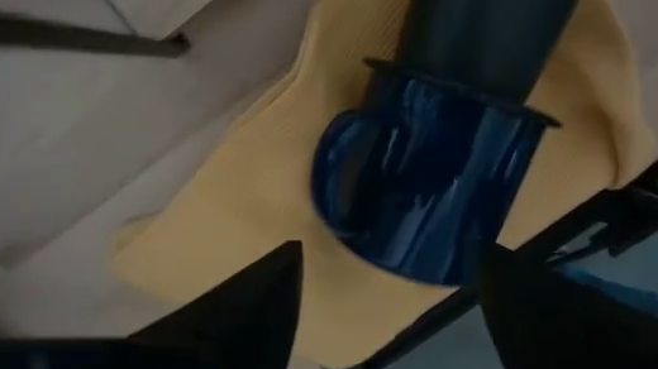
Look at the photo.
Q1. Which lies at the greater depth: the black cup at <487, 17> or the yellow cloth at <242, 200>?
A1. I think the yellow cloth.

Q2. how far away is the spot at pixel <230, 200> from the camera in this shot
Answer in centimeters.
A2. 25 centimeters.

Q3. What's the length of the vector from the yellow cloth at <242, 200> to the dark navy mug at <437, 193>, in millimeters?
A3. 120 millimeters or so.

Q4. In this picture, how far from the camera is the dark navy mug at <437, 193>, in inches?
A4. It's roughly 7 inches from the lens.

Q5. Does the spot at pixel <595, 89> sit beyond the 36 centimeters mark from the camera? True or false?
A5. False.

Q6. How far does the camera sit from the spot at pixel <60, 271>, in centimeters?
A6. Approximately 28 centimeters.

